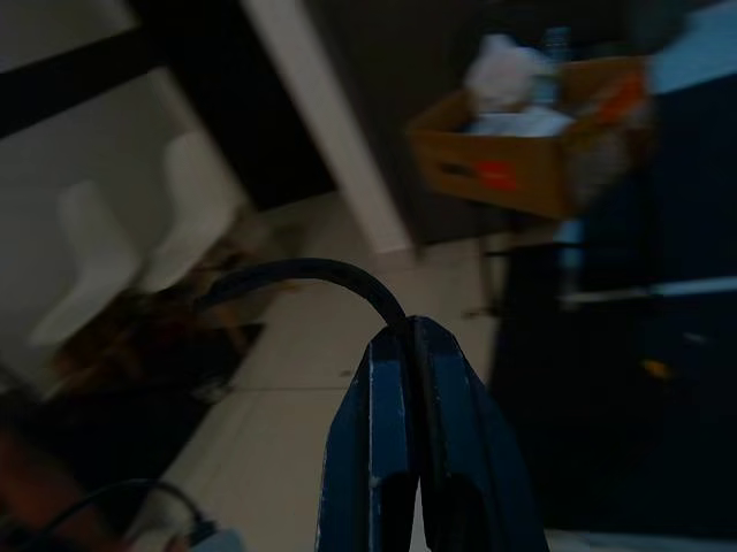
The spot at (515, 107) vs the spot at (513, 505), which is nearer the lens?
spot at (513, 505)
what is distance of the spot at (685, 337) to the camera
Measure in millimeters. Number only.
900
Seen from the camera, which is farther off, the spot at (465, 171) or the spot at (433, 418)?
spot at (465, 171)
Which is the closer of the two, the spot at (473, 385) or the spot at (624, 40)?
spot at (473, 385)
